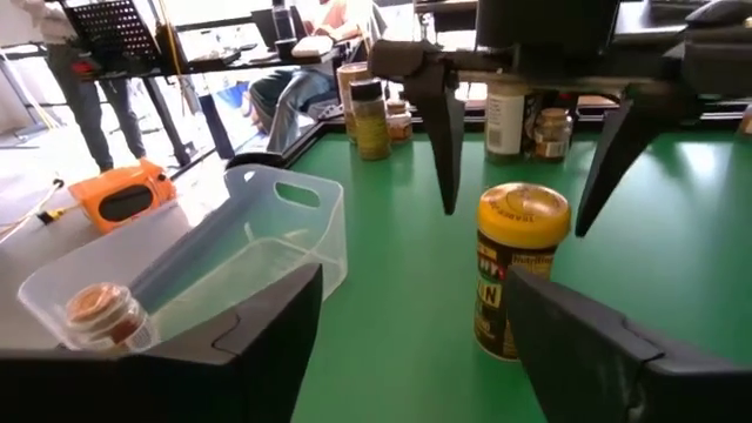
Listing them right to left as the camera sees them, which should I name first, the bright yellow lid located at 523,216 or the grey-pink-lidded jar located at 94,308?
the bright yellow lid
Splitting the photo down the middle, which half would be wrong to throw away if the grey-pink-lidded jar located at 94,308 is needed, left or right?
left
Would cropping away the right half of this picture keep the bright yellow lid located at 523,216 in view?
no
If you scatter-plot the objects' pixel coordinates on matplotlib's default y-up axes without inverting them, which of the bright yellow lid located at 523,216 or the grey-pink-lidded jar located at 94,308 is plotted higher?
the grey-pink-lidded jar
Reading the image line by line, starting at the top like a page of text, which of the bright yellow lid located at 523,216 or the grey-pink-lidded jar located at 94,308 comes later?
the grey-pink-lidded jar
